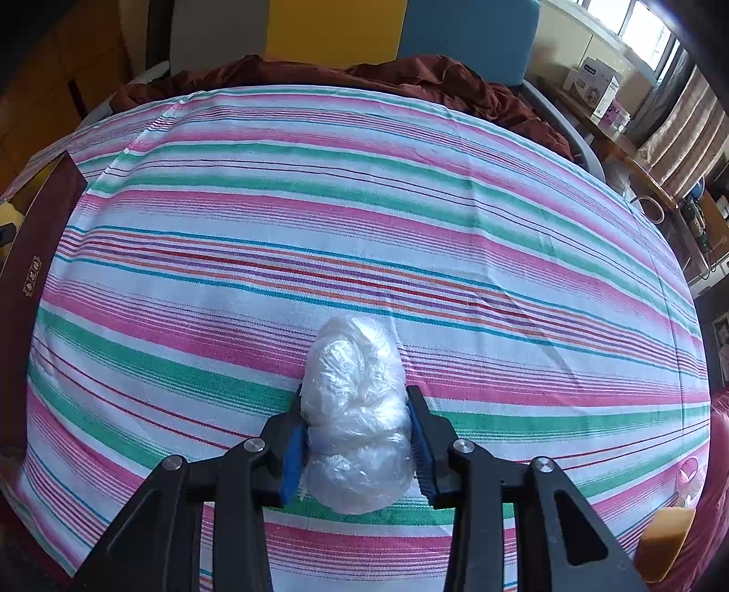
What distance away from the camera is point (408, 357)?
0.14 metres

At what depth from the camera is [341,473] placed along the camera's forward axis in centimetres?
8.6

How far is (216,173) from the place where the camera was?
0.17 meters

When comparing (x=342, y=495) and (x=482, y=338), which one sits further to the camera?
(x=482, y=338)

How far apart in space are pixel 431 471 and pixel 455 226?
0.516ft

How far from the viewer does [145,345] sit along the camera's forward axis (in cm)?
11.8

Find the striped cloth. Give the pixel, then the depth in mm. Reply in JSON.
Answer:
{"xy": [365, 205], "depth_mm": 174}

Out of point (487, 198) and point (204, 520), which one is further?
point (487, 198)

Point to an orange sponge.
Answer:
(665, 538)

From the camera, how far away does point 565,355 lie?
147 mm

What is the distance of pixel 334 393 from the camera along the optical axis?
0.10 m

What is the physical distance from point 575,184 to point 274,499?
0.41 meters

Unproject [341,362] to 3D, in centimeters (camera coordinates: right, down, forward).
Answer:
(-0.6, 1.6, 10.1)

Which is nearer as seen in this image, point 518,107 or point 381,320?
point 381,320

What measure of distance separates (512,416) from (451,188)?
0.552 ft

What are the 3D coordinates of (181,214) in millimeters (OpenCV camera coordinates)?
(-122, -71, 155)

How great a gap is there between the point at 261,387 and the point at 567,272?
23.1 cm

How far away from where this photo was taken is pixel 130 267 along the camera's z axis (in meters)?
0.13

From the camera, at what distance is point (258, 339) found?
0.13 meters
